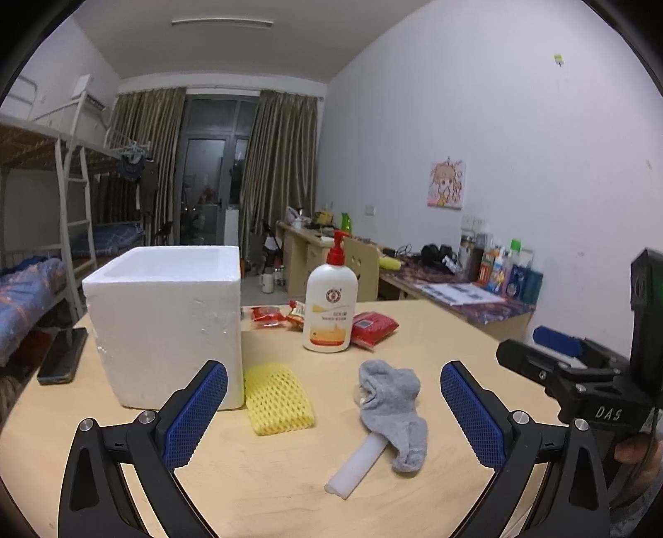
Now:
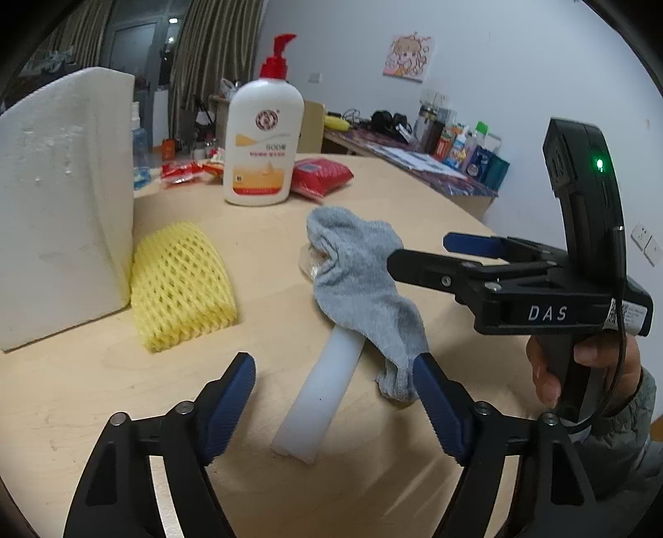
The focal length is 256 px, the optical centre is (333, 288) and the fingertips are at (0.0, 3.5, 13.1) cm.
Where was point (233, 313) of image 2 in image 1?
[312, 421]
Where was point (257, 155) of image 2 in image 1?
[327, 319]
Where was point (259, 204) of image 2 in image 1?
[327, 352]
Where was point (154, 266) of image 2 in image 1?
[264, 388]
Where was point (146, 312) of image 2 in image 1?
[259, 413]
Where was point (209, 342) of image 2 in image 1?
[295, 435]
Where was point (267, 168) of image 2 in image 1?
[334, 328]
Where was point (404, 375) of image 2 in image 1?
[405, 456]
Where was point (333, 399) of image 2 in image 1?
[364, 469]
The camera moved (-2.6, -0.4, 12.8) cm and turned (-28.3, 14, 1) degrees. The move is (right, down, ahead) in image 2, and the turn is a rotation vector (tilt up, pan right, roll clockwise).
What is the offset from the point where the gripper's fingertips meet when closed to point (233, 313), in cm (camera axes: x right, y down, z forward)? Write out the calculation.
Match in image 1: (312, 421)
Lens distortion: too large to triangulate
Depth ≈ 15.3 cm
Right of the camera ≈ -6.3 cm
Down from the camera ≈ 1.6 cm
From the fingertips = (right, down, depth) − fingertips = (-6.3, 1.6, 15.3) − (0.0, 3.5, 13.1) = (-6.3, -1.9, 2.2) cm
Between the fingers? no
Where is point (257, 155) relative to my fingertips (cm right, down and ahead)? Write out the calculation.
Match in image 1: (327, 319)
Lens distortion: too large to triangulate
Depth ≈ 23.2 cm
Right of the camera ≈ -7.9 cm
Down from the camera ≈ -13.8 cm
From the fingertips = (right, down, depth) − fingertips = (-7.9, -13.8, 23.2) − (0.0, 3.5, 13.1) = (-7.9, -17.3, 10.1) cm
Between the fingers? no
